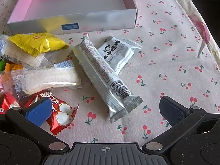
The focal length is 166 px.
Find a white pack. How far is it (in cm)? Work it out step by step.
Location: (119, 52)
Opposite edges: (107, 40), (128, 59)
Span in the image = sqrt((128 - 107)**2 + (59 - 40)**2) = 28 px
Physical span ~ 4.8 cm
Distance = focal length * physical span / span in the image = 166 * 4.8 / 28 = 28.5 cm
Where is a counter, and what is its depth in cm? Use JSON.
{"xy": [172, 65], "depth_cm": 26.1}
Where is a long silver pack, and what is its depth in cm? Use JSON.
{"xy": [106, 78], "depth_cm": 21.4}
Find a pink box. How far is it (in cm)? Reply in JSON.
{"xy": [72, 26], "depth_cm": 29.7}
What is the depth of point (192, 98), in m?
0.22
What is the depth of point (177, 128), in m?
0.06
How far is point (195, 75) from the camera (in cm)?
24.5
